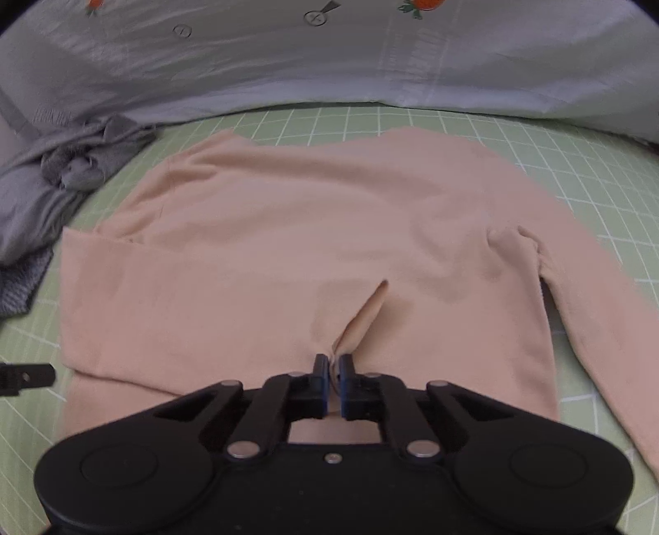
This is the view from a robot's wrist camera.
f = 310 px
Query: What depth does the camera see point 102,304 at? [cm] Use a full sentence.
Result: Looking through the camera, point 102,304 is about 18.0cm away.
Query: Between point 335,191 and point 529,169, how far is it? [cm] Use a full sentence.
Result: A straight line from point 529,169 to point 335,191 would be 20.8cm long.
Query: Estimate the depth separation of point 118,202 relative to point 335,191. [cm] Use a full sentence.
Result: Relative to the camera, point 118,202 is deeper than point 335,191 by 5.7cm.
Query: Given 10cm, is point 529,169 nearer the camera than that? Reply YES or NO.
Result: NO
Query: Please verify whether the lens is less than 40cm from point 487,375. Reply YES or NO.
Result: YES
Query: Compare the depth of point 274,440 and point 494,64; which is closer to the camera? Use a full sentence.
Result: Of point 274,440 and point 494,64, the one in front from the camera's view is point 274,440.
